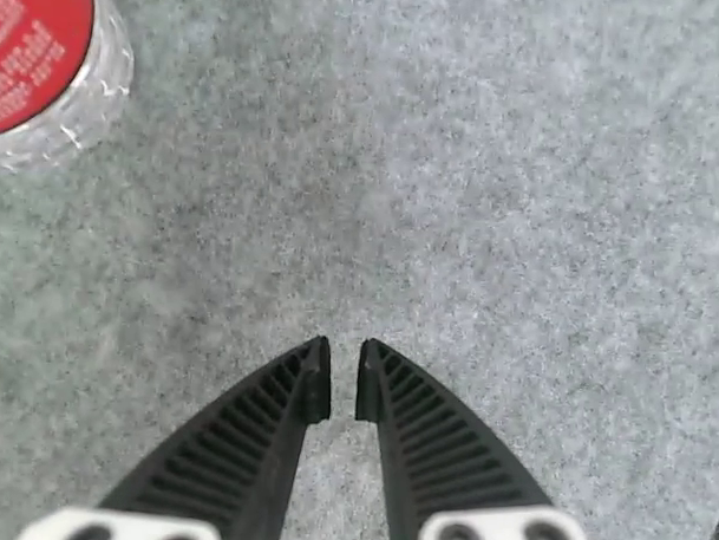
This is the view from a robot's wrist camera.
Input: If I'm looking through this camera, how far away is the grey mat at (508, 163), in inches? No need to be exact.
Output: 7
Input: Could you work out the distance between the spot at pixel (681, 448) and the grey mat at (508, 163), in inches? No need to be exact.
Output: 4
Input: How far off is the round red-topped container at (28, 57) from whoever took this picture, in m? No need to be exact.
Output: 0.11
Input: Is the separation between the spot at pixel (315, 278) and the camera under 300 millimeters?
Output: Yes.
